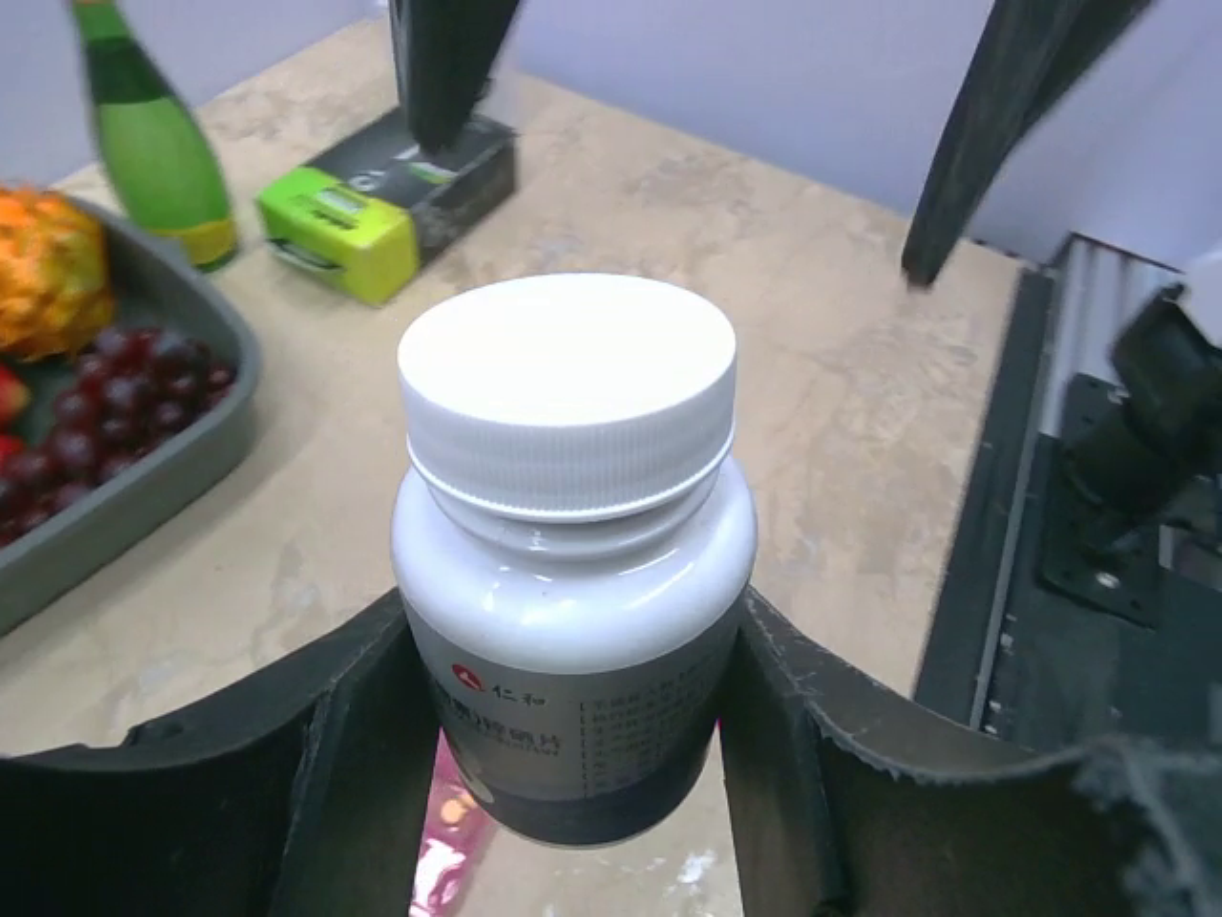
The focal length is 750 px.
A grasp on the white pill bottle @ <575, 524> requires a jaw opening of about 47 mm.
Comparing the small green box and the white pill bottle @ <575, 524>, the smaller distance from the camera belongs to the white pill bottle.
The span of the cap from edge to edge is 35 mm.
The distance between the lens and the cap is 75 mm.
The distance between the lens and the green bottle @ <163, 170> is 468 mm.
